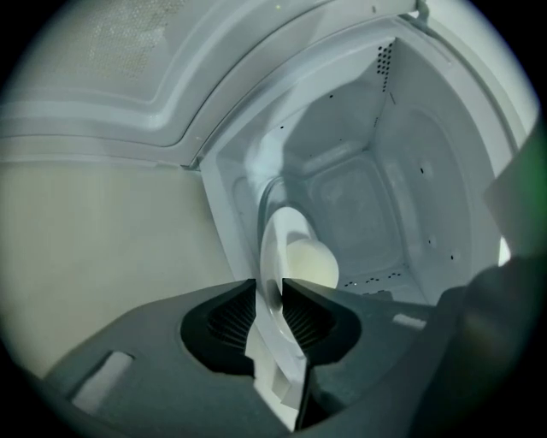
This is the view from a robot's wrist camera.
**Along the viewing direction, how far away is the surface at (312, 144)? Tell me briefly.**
Roughly 19.5 cm from the viewpoint.

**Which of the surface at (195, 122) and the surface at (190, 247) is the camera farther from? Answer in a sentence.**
My answer is the surface at (190, 247).

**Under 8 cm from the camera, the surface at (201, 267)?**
no

